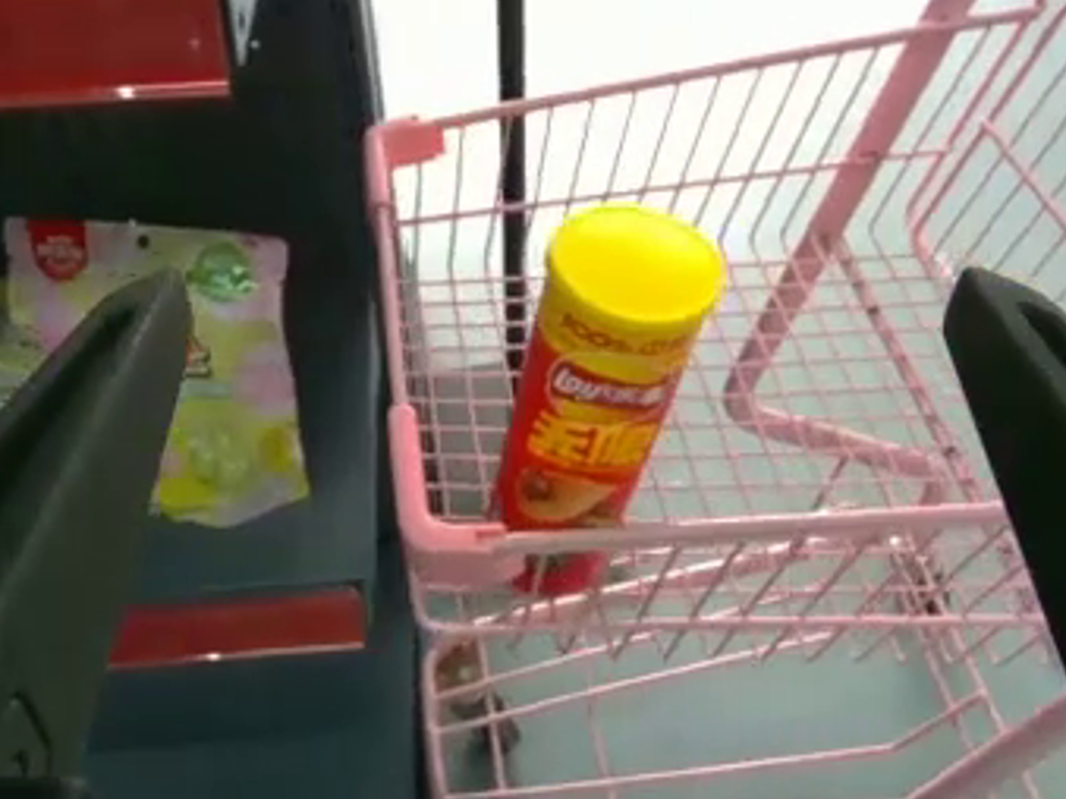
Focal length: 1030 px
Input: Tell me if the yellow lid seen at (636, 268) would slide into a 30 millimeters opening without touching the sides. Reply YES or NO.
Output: NO.
